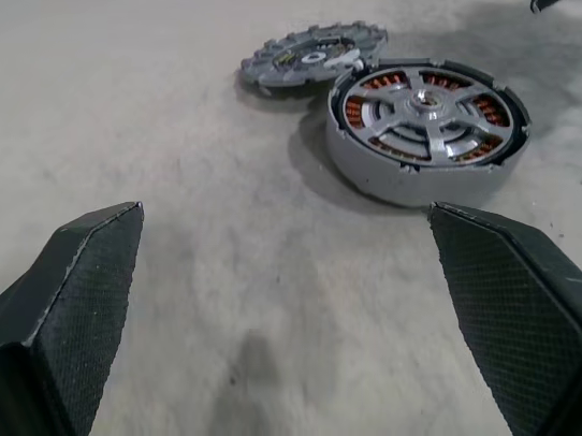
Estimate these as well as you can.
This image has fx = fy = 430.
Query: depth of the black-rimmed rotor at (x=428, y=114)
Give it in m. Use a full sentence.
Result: The black-rimmed rotor at (x=428, y=114) is at a depth of 0.21 m.
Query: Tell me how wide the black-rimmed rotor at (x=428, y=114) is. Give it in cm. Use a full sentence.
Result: In reality, the black-rimmed rotor at (x=428, y=114) is 9 cm wide.
